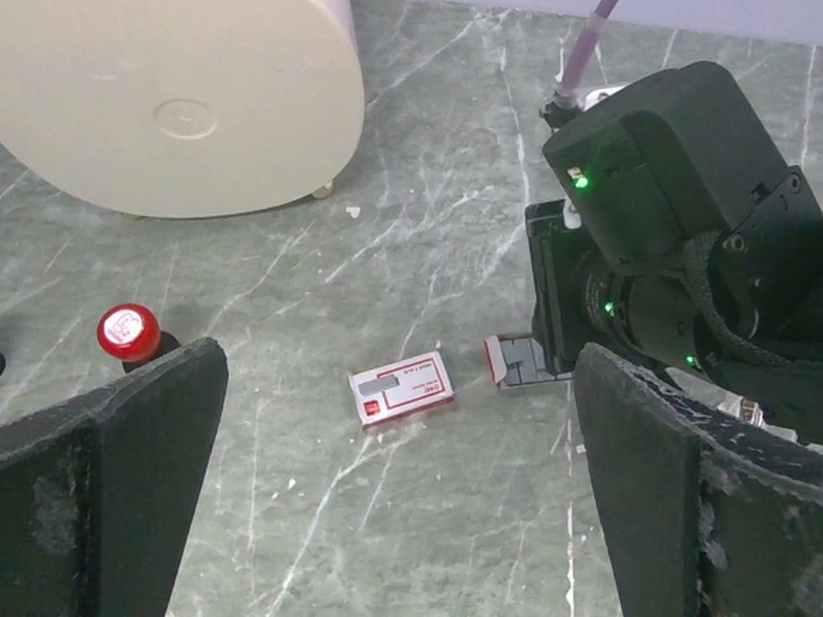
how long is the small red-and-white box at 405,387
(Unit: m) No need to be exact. Approx. 0.07 m.
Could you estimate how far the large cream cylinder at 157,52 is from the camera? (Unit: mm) Approx. 332 mm.
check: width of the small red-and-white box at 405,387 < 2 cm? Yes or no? No.
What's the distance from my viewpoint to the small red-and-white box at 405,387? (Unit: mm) Approx. 434 mm.
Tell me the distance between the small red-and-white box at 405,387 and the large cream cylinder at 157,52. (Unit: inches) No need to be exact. Approx. 10 in.
